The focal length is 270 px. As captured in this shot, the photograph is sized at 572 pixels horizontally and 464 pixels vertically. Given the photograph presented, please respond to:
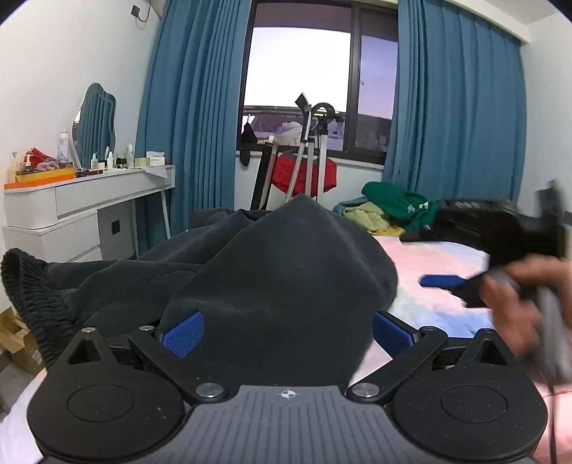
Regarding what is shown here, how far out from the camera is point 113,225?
1720 millimetres

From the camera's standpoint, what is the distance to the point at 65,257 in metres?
0.86

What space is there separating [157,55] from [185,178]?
3.836ft

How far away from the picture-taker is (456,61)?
137.7 cm

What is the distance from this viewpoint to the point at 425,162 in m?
1.69

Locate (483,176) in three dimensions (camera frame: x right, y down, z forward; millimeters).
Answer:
(1540, -585, 1633)

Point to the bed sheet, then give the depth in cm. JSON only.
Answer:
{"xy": [447, 256], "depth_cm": 68.7}

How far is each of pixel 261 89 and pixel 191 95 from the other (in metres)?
0.58

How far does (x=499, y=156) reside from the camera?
5.097 ft

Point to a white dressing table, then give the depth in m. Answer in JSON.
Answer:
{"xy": [89, 202], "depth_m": 1.007}

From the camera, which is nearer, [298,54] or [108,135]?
[108,135]

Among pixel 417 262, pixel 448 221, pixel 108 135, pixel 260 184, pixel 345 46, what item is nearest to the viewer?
pixel 448 221

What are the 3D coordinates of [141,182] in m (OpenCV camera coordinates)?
(-0.898, -0.414, 1.432)

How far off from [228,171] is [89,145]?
1050mm

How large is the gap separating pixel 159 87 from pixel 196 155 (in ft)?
2.35

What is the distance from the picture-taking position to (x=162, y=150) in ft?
6.11

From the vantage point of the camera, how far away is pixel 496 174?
1606mm

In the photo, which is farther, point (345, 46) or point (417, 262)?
point (345, 46)

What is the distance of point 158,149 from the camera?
1.86 meters
